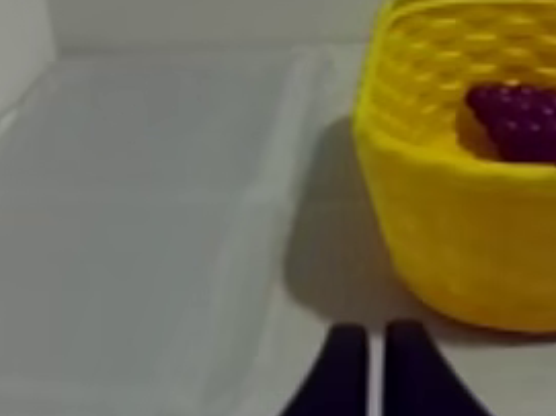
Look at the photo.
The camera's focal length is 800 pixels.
Looking at this photo, what's the depth of the surface at (74, 386) in m?
0.421 metres
Tell me the distance from the viewpoint to the surface at (58, 343). Give it in m.
0.450 metres
For this image, determine the depth of the surface at (193, 255). Give it in m.
0.498 metres
Estimate depth: the surface at (23, 25). Give it in m.
0.709 metres
Along the viewing direction, how far away is the surface at (72, 33) in m?
0.765 metres
